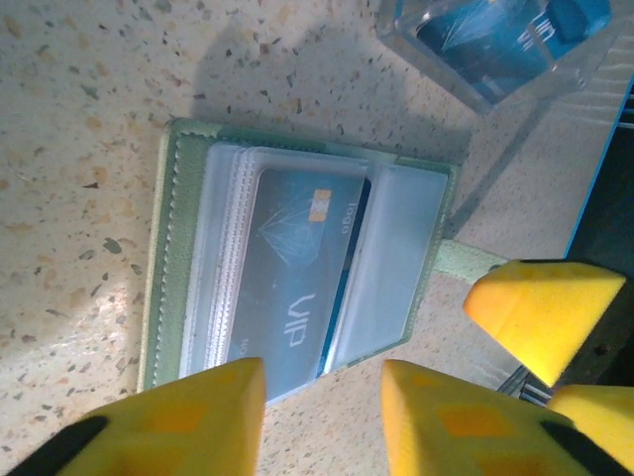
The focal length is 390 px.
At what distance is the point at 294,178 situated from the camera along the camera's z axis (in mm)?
117

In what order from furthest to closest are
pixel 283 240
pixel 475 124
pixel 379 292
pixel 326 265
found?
pixel 475 124
pixel 379 292
pixel 326 265
pixel 283 240

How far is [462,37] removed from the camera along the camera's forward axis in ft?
0.470

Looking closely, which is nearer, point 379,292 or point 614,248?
point 379,292

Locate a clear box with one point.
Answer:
[495, 45]

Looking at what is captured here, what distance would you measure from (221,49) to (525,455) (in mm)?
107

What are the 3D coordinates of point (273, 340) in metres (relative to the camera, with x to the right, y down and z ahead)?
(-0.015, 0.036, 0.137)

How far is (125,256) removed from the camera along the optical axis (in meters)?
0.099

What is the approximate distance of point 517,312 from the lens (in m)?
0.164

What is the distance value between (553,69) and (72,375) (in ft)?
0.733

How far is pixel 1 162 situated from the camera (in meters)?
0.076

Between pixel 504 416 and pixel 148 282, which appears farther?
pixel 148 282

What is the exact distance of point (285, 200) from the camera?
0.386 feet

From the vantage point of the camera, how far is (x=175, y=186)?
0.315ft

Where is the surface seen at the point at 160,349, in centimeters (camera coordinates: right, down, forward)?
(-4.3, 3.1, 10.6)

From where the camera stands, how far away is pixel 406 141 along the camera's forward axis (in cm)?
17.1

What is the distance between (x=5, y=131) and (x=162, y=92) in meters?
0.033

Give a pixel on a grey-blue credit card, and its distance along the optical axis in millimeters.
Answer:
(297, 278), 134 millimeters

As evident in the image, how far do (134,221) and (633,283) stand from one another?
0.188m
